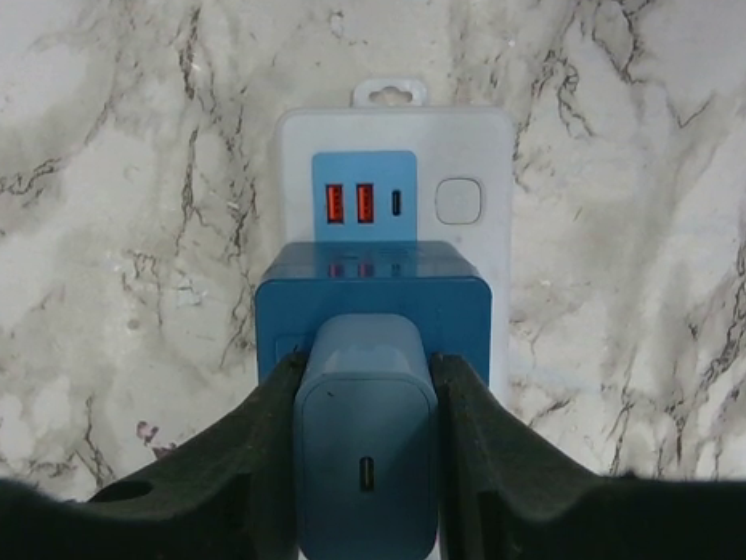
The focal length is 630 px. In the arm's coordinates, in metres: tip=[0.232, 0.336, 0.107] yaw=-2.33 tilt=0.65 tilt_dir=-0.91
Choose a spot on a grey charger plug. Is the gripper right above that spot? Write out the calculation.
Grey charger plug: pixel (364, 400)
Spot straight below the gripper: (382, 370)
Gap right in the image ~ -0.005 m
Gap up in the image ~ 0.010 m (measured in the arm's xy plane; from this camera angle, the point appears below the landing spot)
Image right, in the arm's axes = (cos(yaw), sin(yaw)) = (cos(-2.33), sin(-2.33)) = (-0.688, -0.725)
Image up, in the arm's axes = (-sin(yaw), cos(yaw)) = (0.725, -0.688)
Move = gap right * image right + gap up * image up = -0.005 * (-0.688, -0.725) + 0.010 * (0.725, -0.688) = (0.011, -0.003) m
Goal = tip + move = (0.232, 0.336) + (0.011, -0.003) = (0.243, 0.333) m
Length of the move = sqrt(0.011**2 + (-0.003)**2) = 0.011 m
Lined up (within 0.02 m)? 0.011 < 0.02, so yes
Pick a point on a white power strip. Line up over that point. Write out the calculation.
White power strip: pixel (461, 146)
Spot straight below the gripper: (382, 370)
Gap right in the image ~ 0.031 m
Gap up in the image ~ 0.052 m
Image right, in the arm's axes = (cos(yaw), sin(yaw)) = (cos(-2.33), sin(-2.33)) = (-0.688, -0.725)
Image up, in the arm's axes = (-sin(yaw), cos(yaw)) = (0.725, -0.688)
Move = gap right * image right + gap up * image up = 0.031 * (-0.688, -0.725) + 0.052 * (0.725, -0.688) = (0.016, -0.058) m
Goal = tip + move = (0.232, 0.336) + (0.016, -0.058) = (0.248, 0.278) m
Length of the move = sqrt(0.016**2 + (-0.058)**2) = 0.060 m
Lined up before the move (within 0.02 m)? 0.060 >= 0.02, so no
